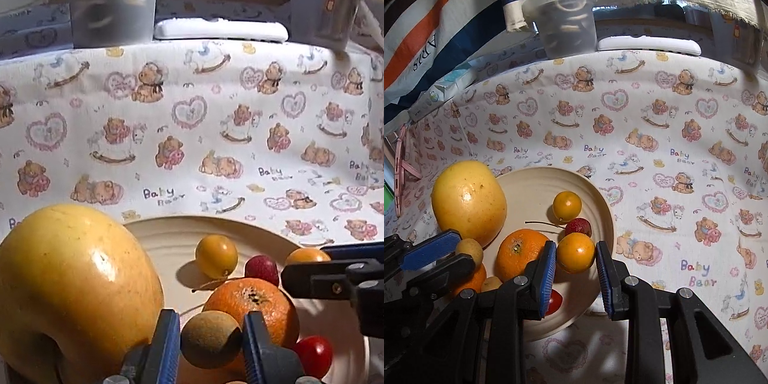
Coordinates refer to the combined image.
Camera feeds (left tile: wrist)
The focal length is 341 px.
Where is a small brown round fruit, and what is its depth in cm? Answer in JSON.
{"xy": [210, 340], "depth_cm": 12.0}
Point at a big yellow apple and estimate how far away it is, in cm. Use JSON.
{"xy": [68, 292], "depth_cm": 11.5}
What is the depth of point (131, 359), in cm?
9.2
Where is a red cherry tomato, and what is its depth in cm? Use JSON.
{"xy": [315, 356], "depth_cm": 15.9}
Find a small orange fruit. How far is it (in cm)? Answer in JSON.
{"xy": [307, 256], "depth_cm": 17.1}
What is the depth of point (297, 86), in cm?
35.1
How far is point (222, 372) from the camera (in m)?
0.170
